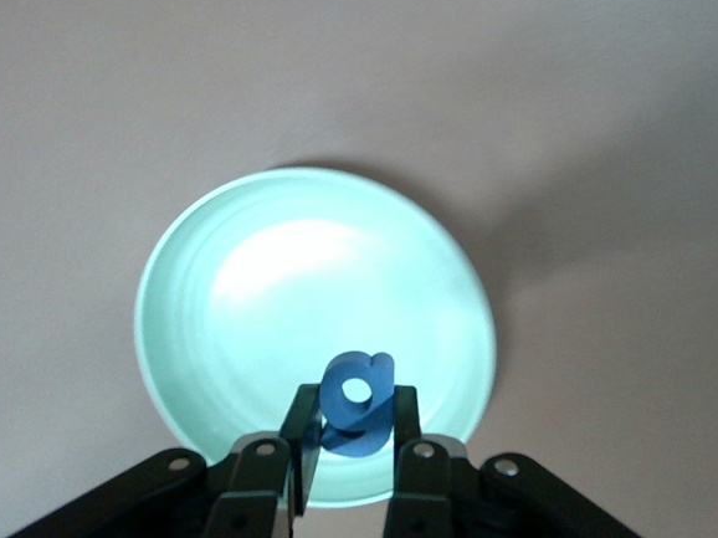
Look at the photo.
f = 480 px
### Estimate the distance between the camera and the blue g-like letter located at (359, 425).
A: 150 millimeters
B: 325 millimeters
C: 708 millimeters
A

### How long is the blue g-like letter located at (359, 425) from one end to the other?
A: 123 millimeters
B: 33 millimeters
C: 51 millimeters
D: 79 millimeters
B

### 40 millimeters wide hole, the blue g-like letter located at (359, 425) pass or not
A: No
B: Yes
B

